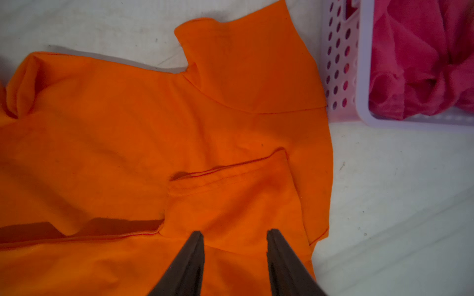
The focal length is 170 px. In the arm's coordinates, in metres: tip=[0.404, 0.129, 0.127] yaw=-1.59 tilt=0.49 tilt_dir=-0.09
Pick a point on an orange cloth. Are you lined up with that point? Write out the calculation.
Orange cloth: pixel (109, 131)
Going straight down, the gripper lands at: (232, 192)
Error right in the image ≈ -0.144 m
Error up in the image ≈ 0.066 m
Image right, in the arm's axes = (cos(yaw), sin(yaw)) = (cos(-1.59), sin(-1.59)) = (-0.019, -1.000)
Image up, in the arm's axes = (-sin(yaw), cos(yaw)) = (1.000, -0.019)
Move = error right × image right + error up × image up = -0.144 × (-0.019, -1.000) + 0.066 × (1.000, -0.019) = (0.069, 0.143) m
Target = tip + move = (0.404, 0.129) + (0.069, 0.143) = (0.473, 0.272) m
Length of the move = √(0.069² + 0.143²) = 0.159 m
Lined up (within 0.02 m)? 0.159 ≥ 0.02, so no
